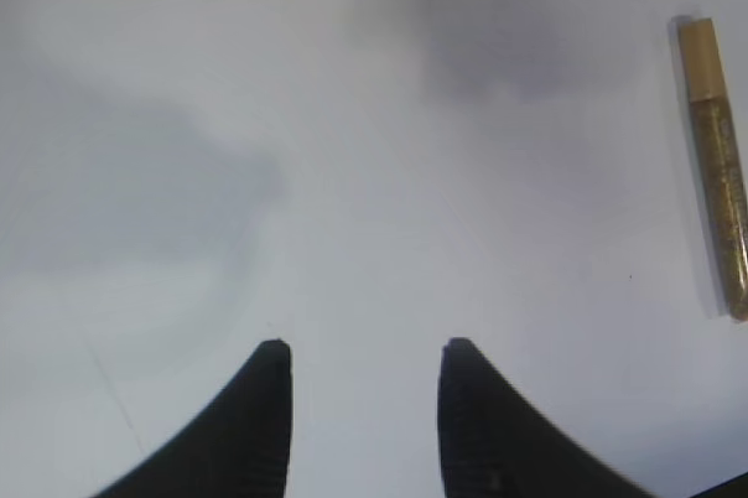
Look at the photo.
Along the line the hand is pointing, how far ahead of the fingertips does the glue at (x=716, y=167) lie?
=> 14.6 centimeters or so.
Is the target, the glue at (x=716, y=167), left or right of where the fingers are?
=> Right!
